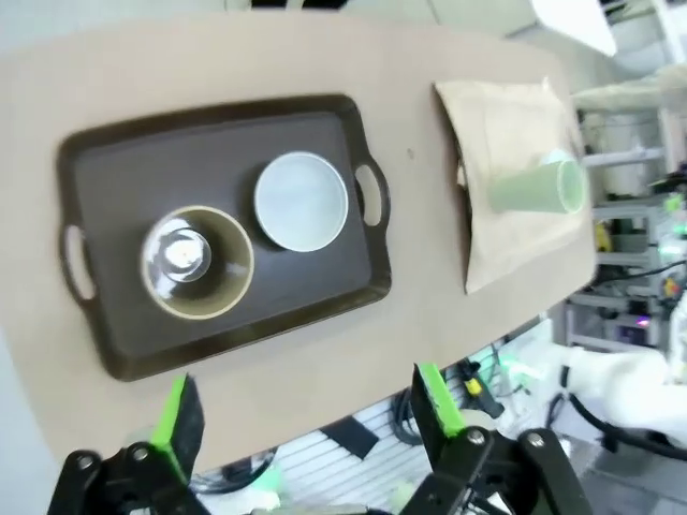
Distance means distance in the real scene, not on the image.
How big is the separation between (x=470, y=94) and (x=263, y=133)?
0.382 meters

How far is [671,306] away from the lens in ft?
5.510

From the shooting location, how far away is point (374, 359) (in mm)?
562

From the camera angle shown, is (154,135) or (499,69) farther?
(499,69)

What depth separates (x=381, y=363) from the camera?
1.865 ft

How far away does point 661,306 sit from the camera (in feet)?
5.561

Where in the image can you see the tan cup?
(200, 261)

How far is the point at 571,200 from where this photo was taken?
1.792 ft

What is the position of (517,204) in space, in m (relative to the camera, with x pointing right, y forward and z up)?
(0.305, 0.598, 0.103)

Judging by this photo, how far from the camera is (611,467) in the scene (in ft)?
8.946

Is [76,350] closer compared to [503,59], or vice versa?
[76,350]

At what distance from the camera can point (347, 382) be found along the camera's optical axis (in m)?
0.543

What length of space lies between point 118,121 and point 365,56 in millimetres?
366

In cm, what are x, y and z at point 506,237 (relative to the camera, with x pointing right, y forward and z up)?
(30.9, 66.0, 5.1)

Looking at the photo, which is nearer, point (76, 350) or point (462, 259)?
point (76, 350)

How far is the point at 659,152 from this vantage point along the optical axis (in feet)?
5.248

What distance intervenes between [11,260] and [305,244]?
35.5 centimetres

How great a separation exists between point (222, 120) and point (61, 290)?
0.279 metres
